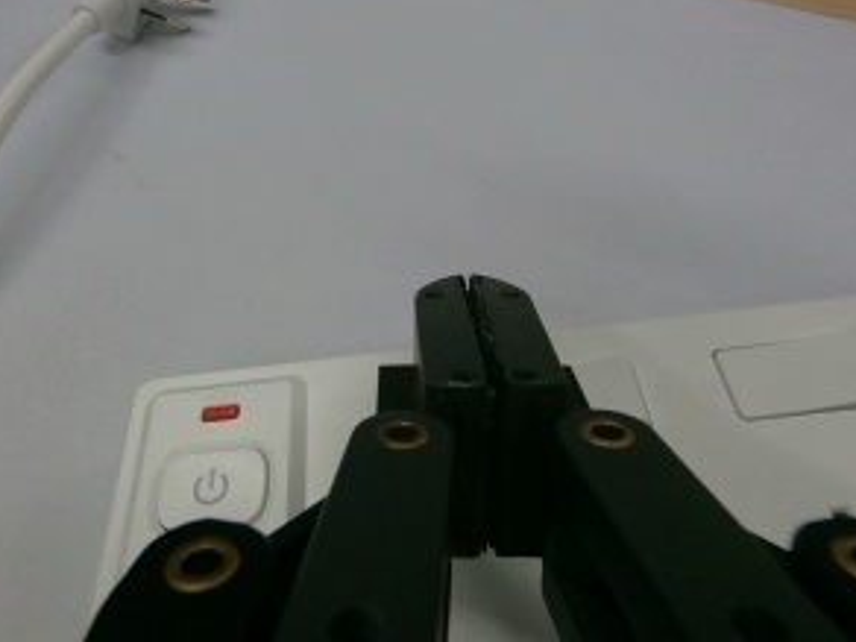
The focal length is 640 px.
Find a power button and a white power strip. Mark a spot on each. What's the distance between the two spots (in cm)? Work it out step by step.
Power button: at (212, 488), depth ≈ 10.5 cm
White power strip: at (834, 406), depth ≈ 10.4 cm
Gap across the image ≈ 10.3 cm
Depth gap = 10.5 - 10.4 = 0.1 cm
Straight-line distance = √(gap across the image² + depth gap²) = √(10.3² + 0.1²) = 10.3 cm
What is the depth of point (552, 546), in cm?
7.4
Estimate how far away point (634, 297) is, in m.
0.151
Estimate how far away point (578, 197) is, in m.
0.174
